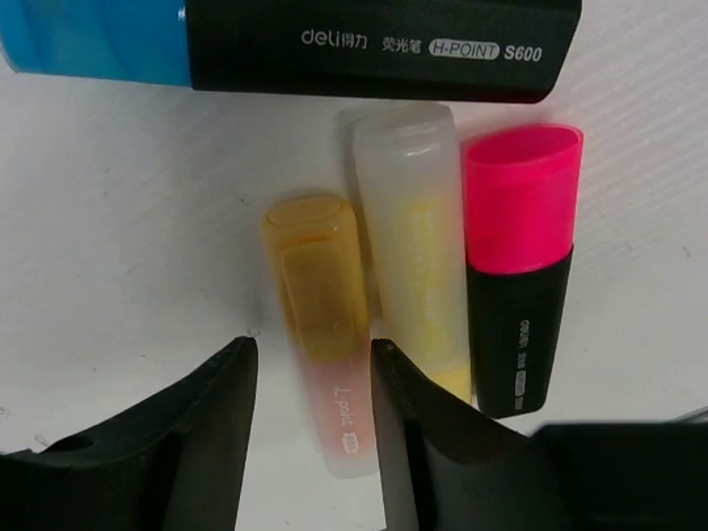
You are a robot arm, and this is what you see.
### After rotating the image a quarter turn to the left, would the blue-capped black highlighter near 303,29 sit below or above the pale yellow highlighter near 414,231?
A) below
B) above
A) below

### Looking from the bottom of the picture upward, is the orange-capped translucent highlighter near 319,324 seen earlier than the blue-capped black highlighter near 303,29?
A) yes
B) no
A) yes

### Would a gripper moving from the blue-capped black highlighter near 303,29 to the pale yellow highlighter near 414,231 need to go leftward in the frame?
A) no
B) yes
A) no

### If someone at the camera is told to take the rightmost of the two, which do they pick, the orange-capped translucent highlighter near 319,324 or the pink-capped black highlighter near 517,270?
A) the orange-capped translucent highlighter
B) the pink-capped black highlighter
B) the pink-capped black highlighter

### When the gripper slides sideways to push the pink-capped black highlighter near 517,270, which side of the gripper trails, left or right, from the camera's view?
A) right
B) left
B) left

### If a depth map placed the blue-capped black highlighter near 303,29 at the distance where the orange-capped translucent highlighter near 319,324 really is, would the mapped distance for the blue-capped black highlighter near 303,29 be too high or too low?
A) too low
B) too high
B) too high

